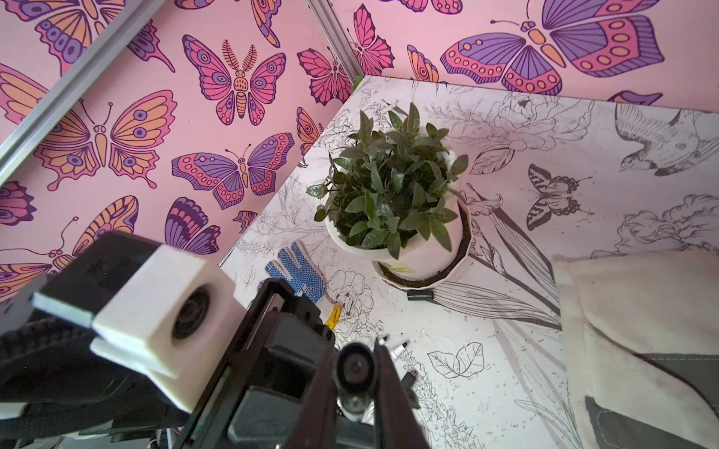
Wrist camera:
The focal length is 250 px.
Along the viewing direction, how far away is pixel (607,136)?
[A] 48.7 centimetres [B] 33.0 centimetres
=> B
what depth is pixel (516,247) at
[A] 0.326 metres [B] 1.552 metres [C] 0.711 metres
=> A
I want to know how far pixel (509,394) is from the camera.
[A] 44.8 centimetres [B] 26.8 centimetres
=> B
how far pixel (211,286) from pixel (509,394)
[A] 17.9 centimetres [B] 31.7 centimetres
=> B
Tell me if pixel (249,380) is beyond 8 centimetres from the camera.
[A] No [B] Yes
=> B
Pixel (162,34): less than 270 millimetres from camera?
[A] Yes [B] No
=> B
